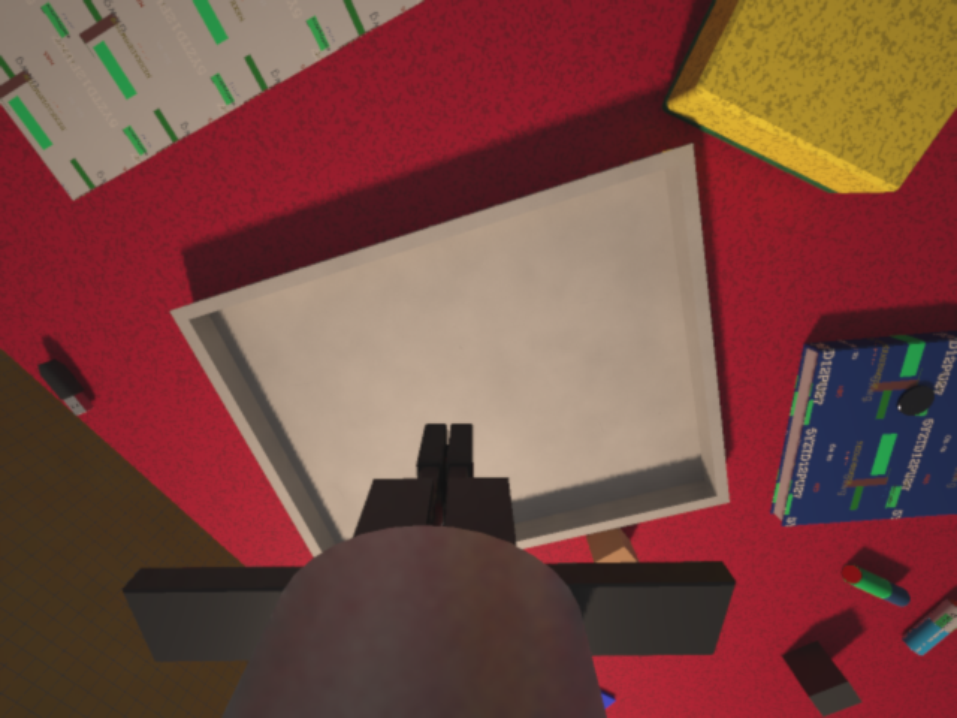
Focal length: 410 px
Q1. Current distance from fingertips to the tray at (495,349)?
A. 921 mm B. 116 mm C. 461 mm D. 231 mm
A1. B

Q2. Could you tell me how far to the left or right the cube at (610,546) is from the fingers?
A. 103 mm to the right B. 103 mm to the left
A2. A

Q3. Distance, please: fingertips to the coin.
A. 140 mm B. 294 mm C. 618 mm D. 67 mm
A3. B

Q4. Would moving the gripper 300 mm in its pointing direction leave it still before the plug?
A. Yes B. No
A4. B

